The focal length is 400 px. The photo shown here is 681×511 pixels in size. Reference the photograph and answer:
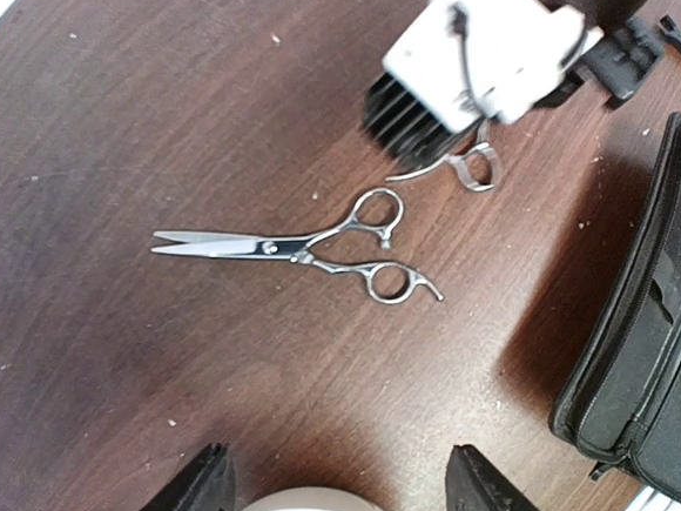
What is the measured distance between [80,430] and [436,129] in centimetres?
27.7

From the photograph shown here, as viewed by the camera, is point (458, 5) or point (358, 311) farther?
point (358, 311)

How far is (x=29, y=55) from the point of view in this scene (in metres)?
0.239

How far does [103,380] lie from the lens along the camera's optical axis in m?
0.214

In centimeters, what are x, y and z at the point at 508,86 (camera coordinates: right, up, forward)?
(5.4, 5.4, 11.1)

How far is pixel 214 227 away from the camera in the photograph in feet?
0.728

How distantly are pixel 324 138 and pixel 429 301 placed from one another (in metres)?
0.111

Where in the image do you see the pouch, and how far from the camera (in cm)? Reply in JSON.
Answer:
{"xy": [644, 356], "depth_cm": 19.0}

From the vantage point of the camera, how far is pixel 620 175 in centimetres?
22.0

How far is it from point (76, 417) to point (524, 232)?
0.314 meters

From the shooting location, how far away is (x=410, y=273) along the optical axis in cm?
21.4

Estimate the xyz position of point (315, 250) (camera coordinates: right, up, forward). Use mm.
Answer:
(-14, 3, 219)

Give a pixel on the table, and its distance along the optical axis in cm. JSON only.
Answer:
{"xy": [127, 356], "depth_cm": 21.5}

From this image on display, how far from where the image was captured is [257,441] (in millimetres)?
210

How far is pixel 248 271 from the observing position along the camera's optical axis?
21.9cm

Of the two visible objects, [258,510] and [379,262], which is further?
[379,262]

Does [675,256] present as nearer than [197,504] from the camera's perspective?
No

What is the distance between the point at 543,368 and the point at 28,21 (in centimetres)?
50.2

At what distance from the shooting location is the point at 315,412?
0.692ft
